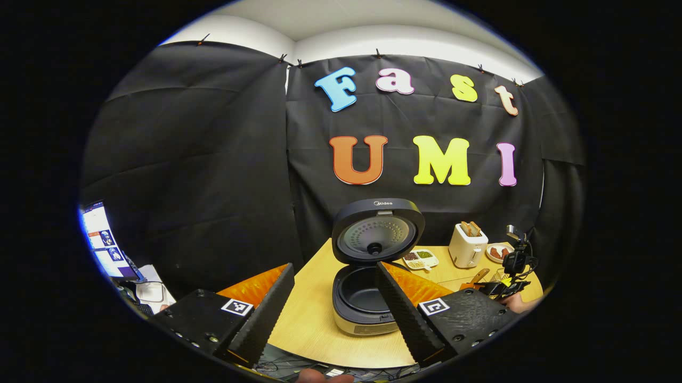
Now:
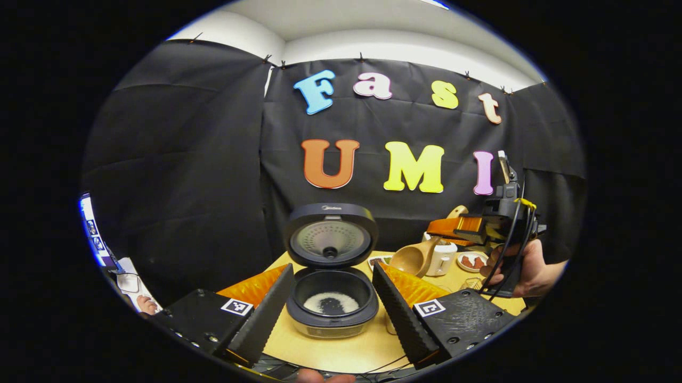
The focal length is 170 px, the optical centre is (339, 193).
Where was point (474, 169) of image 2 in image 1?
[498, 160]
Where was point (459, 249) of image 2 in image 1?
[489, 240]
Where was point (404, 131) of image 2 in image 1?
[429, 125]
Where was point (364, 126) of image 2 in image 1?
[390, 121]
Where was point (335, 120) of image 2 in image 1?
[361, 116]
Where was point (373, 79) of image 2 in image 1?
[393, 75]
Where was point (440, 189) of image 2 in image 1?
[467, 181]
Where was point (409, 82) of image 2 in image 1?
[429, 76]
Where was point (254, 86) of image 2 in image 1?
[275, 86]
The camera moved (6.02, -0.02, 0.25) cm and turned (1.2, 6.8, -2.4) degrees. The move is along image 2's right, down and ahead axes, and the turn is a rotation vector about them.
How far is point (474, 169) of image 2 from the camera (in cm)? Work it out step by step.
Same point in image 1: (498, 160)
Lens distortion: too large to triangulate
Depth: about 73.2 cm
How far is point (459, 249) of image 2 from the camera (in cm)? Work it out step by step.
Same point in image 1: (489, 240)
Lens distortion: too large to triangulate
Depth: about 78.4 cm
